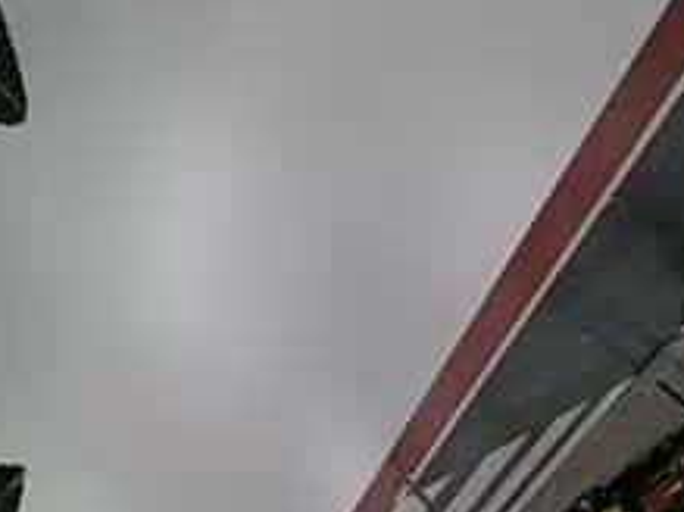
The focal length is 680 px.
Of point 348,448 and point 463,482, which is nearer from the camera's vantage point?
point 348,448

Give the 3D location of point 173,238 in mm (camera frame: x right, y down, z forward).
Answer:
(-75, -7, 296)

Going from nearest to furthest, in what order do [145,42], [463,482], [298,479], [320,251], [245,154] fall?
[145,42]
[245,154]
[320,251]
[298,479]
[463,482]

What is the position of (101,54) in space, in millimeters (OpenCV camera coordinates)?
(-80, -67, 223)

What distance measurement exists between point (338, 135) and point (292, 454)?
0.292 meters

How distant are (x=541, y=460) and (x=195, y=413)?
5.909 meters

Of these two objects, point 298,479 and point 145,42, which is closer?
point 145,42

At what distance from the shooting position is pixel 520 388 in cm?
399.3

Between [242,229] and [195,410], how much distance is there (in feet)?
0.435

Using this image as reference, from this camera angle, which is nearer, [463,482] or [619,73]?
[619,73]

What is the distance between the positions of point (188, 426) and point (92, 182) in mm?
198

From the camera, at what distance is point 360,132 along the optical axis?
336mm

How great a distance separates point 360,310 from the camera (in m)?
0.445

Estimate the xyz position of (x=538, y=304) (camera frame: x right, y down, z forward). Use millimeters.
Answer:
(926, 234, 3275)

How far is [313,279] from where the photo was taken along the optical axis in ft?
1.272

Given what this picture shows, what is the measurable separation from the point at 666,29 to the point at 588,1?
2252mm

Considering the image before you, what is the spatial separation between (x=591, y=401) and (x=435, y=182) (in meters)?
5.640

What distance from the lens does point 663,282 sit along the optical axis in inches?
179.09

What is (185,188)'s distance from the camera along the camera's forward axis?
283 millimetres

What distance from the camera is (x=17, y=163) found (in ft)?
0.743

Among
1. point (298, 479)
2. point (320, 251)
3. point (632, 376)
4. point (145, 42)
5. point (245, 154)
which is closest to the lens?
point (145, 42)

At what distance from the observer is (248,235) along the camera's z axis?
32.7cm

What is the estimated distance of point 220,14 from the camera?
0.243 metres
